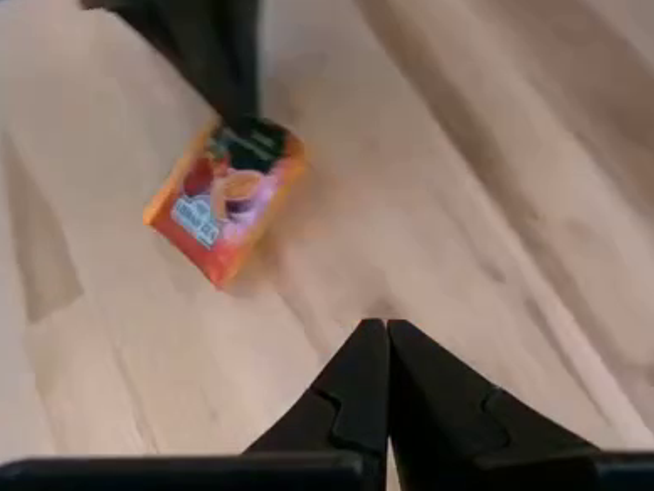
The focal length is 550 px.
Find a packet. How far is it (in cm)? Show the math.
Position in the image: (209, 211)
Edge pixels: (183, 252), (273, 122)
Size in the image = √((273 - 183)² + (252 - 122)²) = 158 px
Physical size ≈ 6.9 cm
Depth = focal length · physical size / size in the image = 550 · 6.9 / 158 = 24.0 cm
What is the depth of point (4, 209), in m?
0.28
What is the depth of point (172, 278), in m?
0.25
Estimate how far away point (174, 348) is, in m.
0.24
